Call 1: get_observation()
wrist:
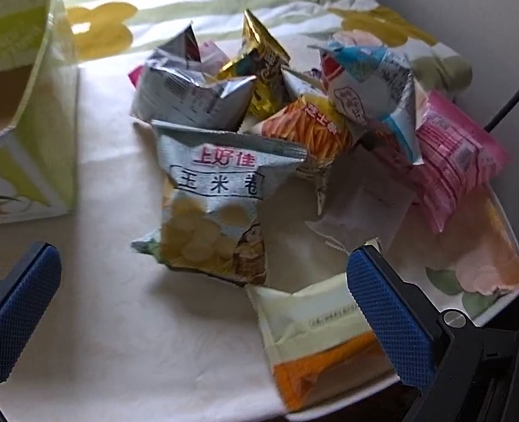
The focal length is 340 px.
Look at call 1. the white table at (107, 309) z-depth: 250 mm.
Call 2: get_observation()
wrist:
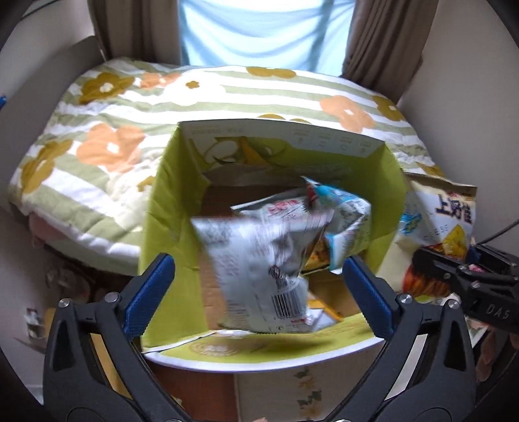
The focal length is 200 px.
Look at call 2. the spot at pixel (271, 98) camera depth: 788 mm.
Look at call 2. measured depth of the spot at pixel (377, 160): 268 mm.
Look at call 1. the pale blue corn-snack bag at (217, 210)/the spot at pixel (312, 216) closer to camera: The pale blue corn-snack bag at (217, 210).
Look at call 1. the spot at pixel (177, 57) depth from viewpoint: 258 mm.
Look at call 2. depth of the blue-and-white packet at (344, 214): 231 mm.
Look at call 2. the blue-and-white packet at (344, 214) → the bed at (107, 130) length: 770 mm.
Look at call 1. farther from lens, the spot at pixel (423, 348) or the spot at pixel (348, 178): The spot at pixel (348, 178).
